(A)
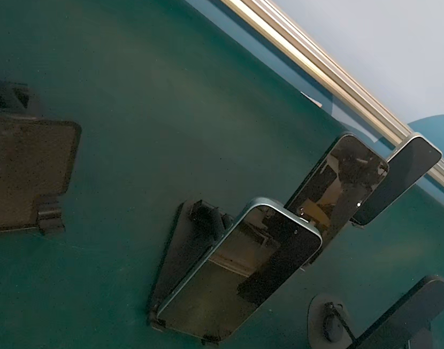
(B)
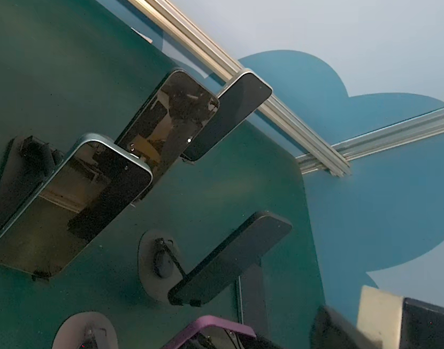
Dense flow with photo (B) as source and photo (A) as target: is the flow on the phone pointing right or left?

Right

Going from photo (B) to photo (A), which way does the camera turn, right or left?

Left

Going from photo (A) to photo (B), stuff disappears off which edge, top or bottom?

Top

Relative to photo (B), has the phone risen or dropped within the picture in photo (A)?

Dropped

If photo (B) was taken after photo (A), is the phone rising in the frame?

Yes

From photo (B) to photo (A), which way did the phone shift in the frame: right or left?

Right

